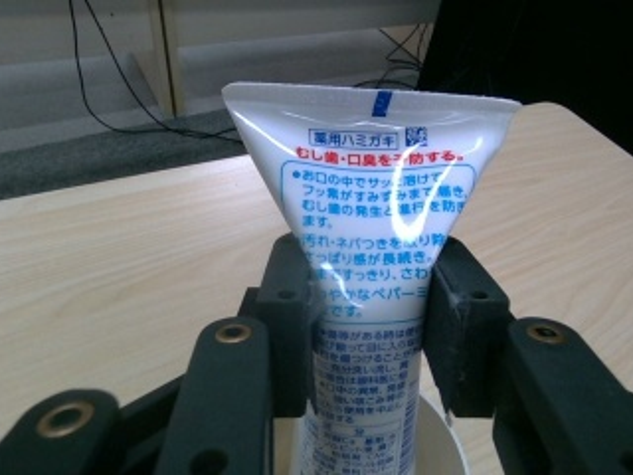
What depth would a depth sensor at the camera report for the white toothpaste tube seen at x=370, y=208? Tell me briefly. It's about 8.9 cm away.
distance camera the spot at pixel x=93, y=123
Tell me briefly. Close to 137.4 cm.
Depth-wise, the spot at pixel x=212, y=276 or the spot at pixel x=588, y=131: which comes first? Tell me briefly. The spot at pixel x=212, y=276 is closest.
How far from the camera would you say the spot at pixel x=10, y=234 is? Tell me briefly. It's roughly 29.8 cm from the lens.
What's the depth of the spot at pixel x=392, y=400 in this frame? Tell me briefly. I'd estimate 9.0 cm.
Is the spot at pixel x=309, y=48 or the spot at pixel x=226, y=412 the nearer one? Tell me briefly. The spot at pixel x=226, y=412 is nearer the lens.
